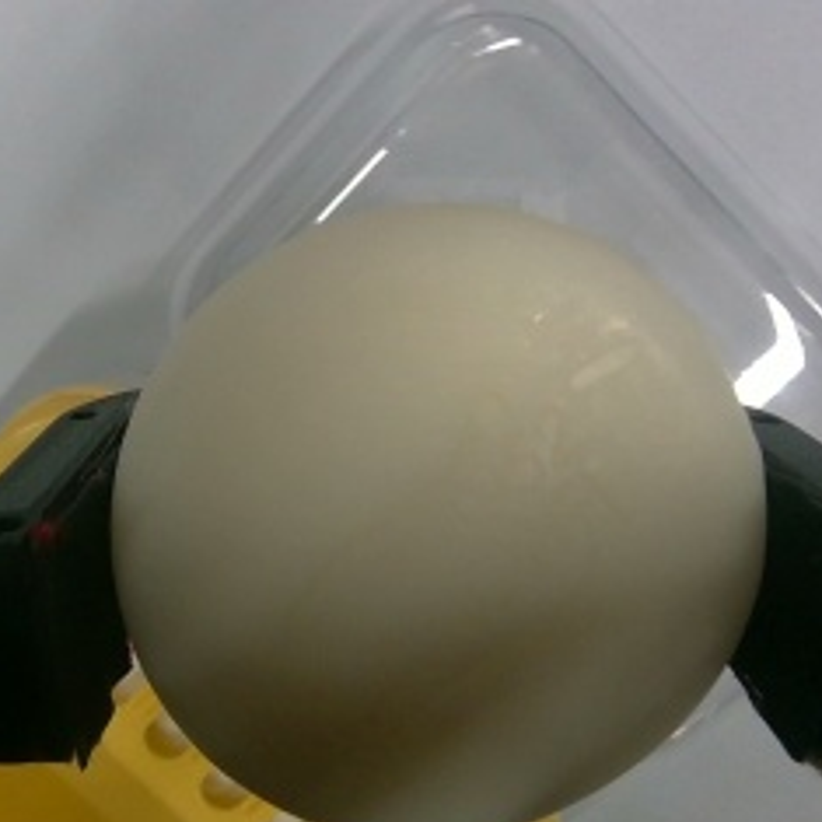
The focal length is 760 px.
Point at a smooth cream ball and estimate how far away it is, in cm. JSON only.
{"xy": [438, 512], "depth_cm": 7.1}
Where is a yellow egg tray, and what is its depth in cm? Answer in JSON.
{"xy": [148, 795], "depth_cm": 17.2}
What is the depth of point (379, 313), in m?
0.07
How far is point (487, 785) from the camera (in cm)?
7.6
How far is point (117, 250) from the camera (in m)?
0.16
